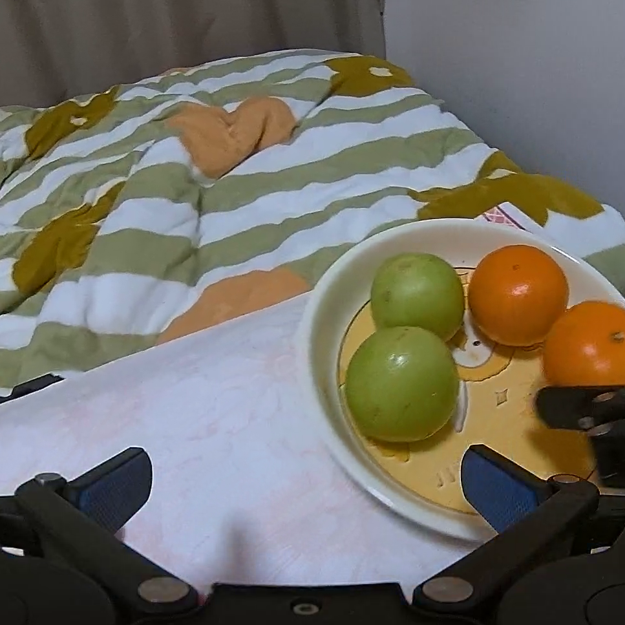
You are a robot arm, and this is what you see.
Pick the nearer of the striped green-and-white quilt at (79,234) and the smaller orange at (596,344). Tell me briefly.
Should be the smaller orange.

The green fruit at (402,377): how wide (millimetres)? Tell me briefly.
Looks like 52 mm.

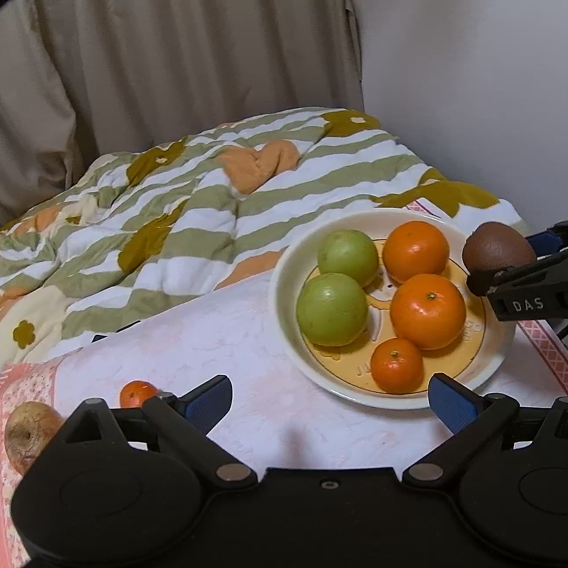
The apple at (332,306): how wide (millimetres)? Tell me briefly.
Looks like 51 mm.

